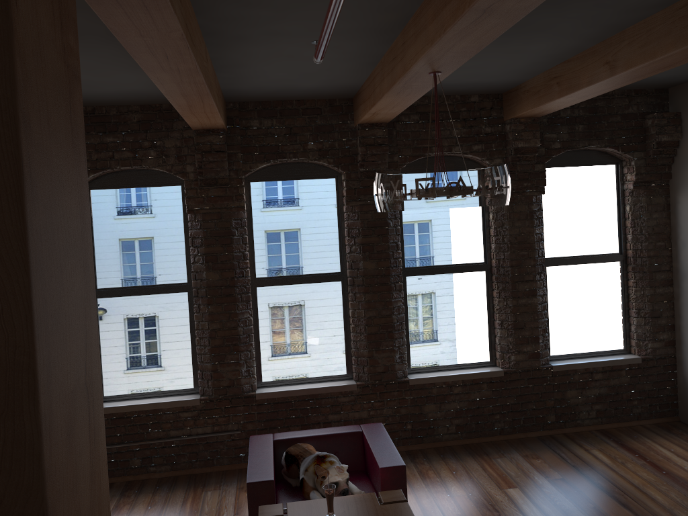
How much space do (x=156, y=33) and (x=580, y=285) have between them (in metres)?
5.05

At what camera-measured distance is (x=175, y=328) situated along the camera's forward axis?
18.4 ft

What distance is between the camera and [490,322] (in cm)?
601

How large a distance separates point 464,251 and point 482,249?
7.2 inches

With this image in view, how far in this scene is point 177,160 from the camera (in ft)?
17.6

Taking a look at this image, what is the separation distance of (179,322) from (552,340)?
147 inches

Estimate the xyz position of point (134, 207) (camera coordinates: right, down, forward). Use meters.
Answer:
(-1.96, -0.21, 5.57)

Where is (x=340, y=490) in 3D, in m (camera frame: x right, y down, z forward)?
(-0.02, 1.72, 3.95)

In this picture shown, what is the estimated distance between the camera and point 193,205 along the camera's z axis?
5.45 m

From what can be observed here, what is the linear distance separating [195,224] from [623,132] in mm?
4272

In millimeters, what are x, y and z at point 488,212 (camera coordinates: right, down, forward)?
(1447, -179, 5977)

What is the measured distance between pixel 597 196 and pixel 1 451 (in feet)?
20.5

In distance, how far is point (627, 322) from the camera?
6.20 m

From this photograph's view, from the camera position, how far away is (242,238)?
5.56 meters

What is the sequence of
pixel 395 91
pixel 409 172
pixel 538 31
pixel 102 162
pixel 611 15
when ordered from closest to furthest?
pixel 409 172 → pixel 611 15 → pixel 538 31 → pixel 395 91 → pixel 102 162

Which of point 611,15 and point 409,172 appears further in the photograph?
point 611,15

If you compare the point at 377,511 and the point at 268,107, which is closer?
the point at 377,511

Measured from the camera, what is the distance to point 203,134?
524cm

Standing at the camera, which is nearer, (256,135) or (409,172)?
(409,172)

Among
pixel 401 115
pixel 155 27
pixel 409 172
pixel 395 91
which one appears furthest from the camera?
pixel 401 115

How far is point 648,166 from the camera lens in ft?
19.6

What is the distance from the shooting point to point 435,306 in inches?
234

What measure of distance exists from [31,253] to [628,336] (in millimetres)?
6487
